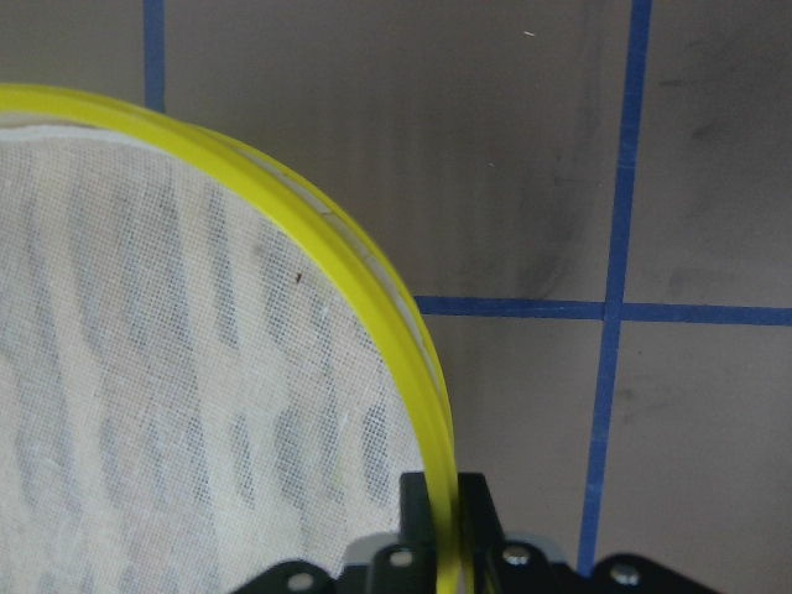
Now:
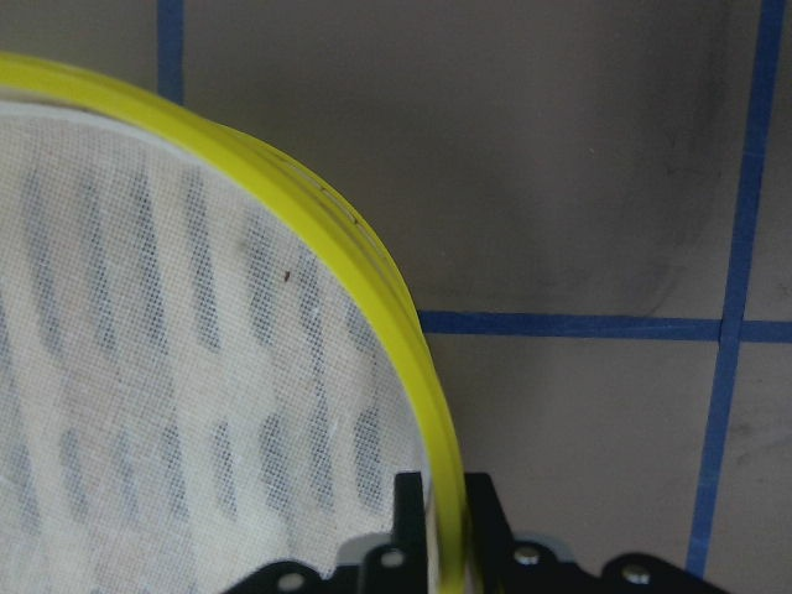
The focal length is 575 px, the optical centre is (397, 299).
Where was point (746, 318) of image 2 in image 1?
[625, 301]
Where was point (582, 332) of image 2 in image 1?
[489, 312]
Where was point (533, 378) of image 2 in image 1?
[450, 349]
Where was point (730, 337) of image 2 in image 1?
[612, 316]
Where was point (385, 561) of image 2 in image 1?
on the gripper
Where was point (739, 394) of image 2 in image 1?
[622, 364]
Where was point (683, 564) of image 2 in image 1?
[581, 507]
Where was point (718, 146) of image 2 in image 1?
[596, 160]
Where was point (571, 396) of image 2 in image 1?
[481, 365]
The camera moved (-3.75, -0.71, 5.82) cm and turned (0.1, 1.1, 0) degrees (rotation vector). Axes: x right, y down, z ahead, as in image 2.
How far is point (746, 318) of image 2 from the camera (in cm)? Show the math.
Same point in image 1: (625, 301)
Lens distortion: small
Without the rotation = (625, 301) rotated by (-0.1, -1.1, 0) degrees = (612, 302)
Shift in x = 612 - 746 = -134 px
Pixels from centre = 612 - 397 = 215 px
Depth = (focal length * move right - pixels from centre * move ahead) / shift = (575 * (-3.75) - 215 * 5.82) / (-134) = (-2156.25 - 1251.3) / (-134) = -3407.55 / (-134) = 25.4 cm
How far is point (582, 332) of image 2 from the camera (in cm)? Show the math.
Same point in image 1: (489, 312)
Lens distortion: small
Without the rotation = (489, 312) rotated by (-0.1, -1.1, 0) degrees = (478, 313)
Shift in x = 478 - 582 = -104 px
Pixels from centre = 478 - 397 = 81 px
Depth = (focal length * move right - pixels from centre * move ahead) / shift = (575 * (-3.75) - 81 * 5.82) / (-104) = (-2156.25 - 471.42) / (-104) = -2627.67 / (-104) = 25.3 cm
